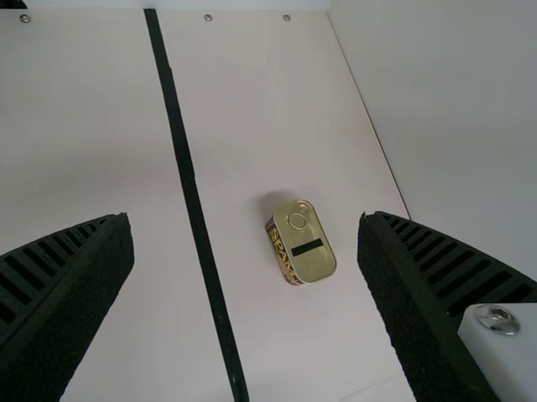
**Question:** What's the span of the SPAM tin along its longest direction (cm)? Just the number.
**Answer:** 10.1

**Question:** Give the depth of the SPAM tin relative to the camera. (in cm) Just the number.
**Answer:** 38.9

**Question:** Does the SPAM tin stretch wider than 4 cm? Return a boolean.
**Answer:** true

